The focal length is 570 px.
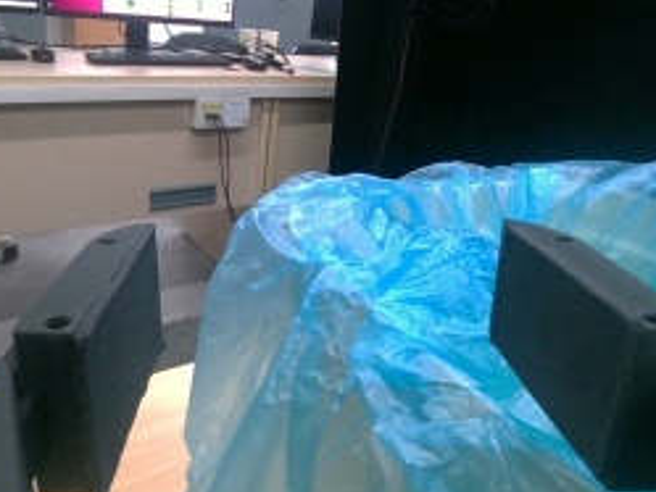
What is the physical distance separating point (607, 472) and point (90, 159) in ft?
5.012

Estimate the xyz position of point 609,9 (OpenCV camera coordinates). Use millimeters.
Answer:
(575, -488, 1217)

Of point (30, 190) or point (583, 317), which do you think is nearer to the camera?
point (583, 317)

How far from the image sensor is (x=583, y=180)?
0.804ft

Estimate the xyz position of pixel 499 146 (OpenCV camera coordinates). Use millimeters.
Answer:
(436, -260, 1517)

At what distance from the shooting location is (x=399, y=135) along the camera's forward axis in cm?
156.1

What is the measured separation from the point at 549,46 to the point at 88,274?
1450 millimetres

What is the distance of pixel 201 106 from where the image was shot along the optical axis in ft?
5.040

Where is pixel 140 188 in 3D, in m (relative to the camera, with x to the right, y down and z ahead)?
(-0.524, -0.162, 1.552)

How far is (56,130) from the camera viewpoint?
4.432 feet

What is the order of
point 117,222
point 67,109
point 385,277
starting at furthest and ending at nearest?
1. point 117,222
2. point 67,109
3. point 385,277

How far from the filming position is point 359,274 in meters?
0.144

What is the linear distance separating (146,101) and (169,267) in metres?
0.740

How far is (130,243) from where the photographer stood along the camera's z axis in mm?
93

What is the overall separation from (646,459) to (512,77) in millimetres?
1493

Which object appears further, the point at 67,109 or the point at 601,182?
the point at 67,109

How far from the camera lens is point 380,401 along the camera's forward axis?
0.375 feet

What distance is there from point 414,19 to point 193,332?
3.463 ft

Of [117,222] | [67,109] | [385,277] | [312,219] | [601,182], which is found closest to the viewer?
[385,277]

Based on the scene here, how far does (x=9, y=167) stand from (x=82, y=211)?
8.88 inches

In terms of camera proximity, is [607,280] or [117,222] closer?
[607,280]

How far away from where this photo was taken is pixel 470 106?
157.0 centimetres

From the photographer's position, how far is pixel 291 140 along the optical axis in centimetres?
177.5
